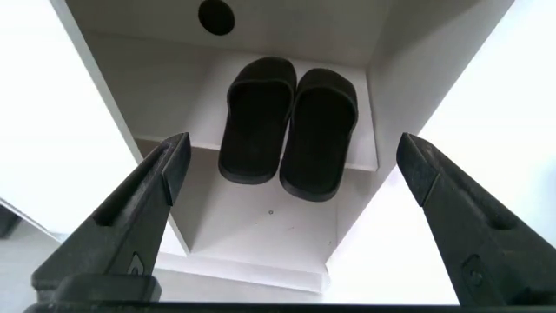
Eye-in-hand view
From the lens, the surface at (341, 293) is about 0.553 m away.
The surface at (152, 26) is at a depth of 0.471 m.
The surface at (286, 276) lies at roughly 0.510 m from the camera.
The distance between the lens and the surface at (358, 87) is 0.451 m.
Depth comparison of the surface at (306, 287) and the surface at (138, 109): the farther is the surface at (306, 287).
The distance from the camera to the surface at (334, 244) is 0.528 m.
